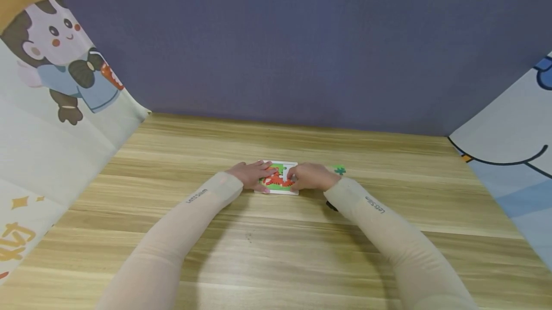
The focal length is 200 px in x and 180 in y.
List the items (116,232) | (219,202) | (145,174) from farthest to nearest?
(145,174) > (116,232) > (219,202)

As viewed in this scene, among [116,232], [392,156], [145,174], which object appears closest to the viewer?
[116,232]

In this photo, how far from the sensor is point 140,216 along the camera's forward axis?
432mm

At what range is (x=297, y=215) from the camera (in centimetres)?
45.4

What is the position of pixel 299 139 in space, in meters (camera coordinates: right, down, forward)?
(0.079, -0.053, 0.618)

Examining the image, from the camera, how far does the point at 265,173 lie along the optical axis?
0.503 meters

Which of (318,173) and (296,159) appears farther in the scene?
(296,159)

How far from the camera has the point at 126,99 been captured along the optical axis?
22.82 inches

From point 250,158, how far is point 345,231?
31.0 centimetres

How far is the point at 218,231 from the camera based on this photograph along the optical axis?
41.6cm

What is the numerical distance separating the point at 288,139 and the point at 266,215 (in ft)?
0.877

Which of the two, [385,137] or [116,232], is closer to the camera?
[116,232]

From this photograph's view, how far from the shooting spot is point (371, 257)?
0.398 metres

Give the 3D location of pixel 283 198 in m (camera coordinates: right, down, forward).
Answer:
(0.024, 0.115, 0.481)

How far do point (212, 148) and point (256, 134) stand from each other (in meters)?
0.139

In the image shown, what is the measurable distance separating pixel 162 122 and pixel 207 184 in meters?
0.401

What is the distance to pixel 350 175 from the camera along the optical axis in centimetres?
54.0

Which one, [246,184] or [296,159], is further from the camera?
[296,159]

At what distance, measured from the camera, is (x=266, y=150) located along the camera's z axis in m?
0.587

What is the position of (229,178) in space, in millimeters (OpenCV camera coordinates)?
(-85, 51, 388)

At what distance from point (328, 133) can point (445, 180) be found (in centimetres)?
33.6

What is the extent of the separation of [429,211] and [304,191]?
0.295 meters

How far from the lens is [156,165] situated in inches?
20.55
